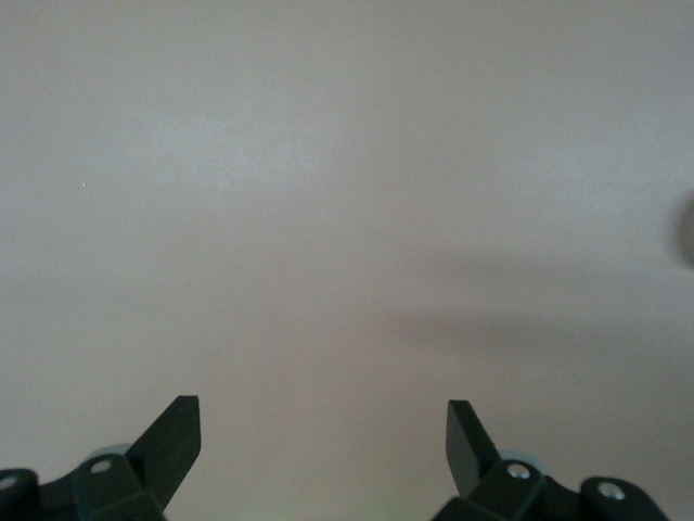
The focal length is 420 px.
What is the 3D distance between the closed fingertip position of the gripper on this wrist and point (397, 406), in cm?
49.5

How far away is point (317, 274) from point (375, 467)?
0.31 meters

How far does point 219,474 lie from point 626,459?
621mm

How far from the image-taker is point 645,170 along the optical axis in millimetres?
569

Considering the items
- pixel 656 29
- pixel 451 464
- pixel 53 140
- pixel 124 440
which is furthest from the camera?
pixel 124 440

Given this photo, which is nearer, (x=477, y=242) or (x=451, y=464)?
(x=451, y=464)

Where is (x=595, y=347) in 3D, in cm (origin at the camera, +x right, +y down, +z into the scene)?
(35.5, 12.0, 60.4)

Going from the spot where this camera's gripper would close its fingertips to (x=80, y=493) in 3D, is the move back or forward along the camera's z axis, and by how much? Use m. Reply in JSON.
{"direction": "back", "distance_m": 0.064}

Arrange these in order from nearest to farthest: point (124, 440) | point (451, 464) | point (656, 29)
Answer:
point (451, 464) < point (656, 29) < point (124, 440)

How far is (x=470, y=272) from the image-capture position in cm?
59.7

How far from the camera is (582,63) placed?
21.76 inches

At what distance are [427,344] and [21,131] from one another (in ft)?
2.16

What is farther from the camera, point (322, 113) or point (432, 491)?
point (432, 491)

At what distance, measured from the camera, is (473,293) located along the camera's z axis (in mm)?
601

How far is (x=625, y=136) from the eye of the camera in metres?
0.56

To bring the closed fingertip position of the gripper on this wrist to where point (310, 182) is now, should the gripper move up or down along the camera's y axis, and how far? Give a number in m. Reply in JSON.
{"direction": "up", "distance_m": 0.177}

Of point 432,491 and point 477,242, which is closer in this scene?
point 477,242

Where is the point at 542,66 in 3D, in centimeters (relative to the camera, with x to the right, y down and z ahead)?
(25.6, -26.4, 55.5)

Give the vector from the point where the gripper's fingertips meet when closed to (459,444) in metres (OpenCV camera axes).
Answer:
(0.046, -0.004, -0.028)

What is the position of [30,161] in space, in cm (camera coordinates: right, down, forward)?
(-46.0, -15.0, 59.9)

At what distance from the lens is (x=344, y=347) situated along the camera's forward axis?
620mm

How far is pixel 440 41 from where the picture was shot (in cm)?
55.6

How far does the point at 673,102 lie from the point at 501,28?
9.85 inches

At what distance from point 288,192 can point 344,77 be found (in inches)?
6.79

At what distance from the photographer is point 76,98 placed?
58.4 cm

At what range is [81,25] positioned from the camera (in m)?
0.57

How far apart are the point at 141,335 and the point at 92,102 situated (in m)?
0.34
